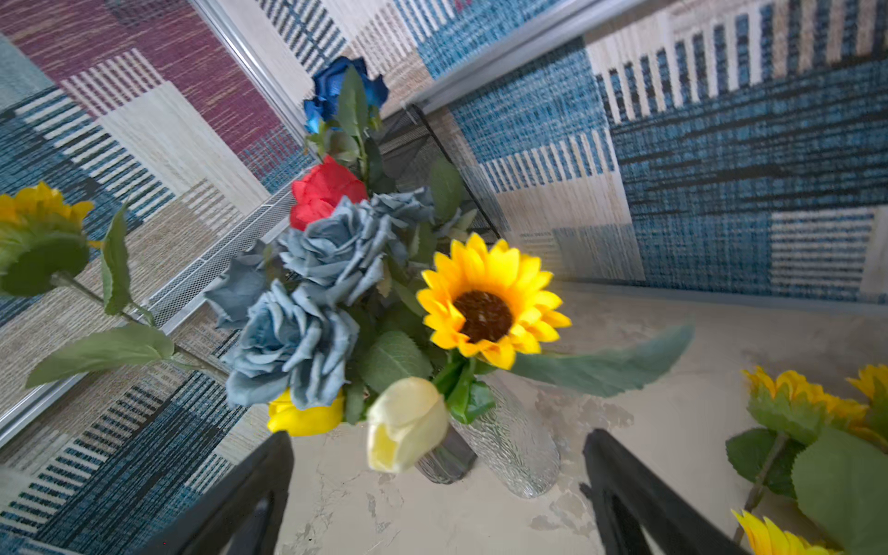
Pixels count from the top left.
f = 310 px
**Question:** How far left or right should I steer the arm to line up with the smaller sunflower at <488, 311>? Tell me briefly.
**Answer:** Around 2.5 cm to the right.

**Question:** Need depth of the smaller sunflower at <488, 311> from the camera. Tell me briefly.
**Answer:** The smaller sunflower at <488, 311> sits about 16.9 cm away.

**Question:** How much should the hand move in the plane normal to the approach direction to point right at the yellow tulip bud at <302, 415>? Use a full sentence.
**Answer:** Move the gripper 8.6 cm to the left and 7.1 cm down.

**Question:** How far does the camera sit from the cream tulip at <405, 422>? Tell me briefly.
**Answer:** About 13.6 cm.

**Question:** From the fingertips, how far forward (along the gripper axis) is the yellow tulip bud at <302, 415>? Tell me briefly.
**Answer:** 7.3 cm.

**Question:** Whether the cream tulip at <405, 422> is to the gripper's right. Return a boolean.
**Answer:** False

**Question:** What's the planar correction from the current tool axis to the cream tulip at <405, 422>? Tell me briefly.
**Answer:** Move 1.5 cm to the left and 2.6 cm down.

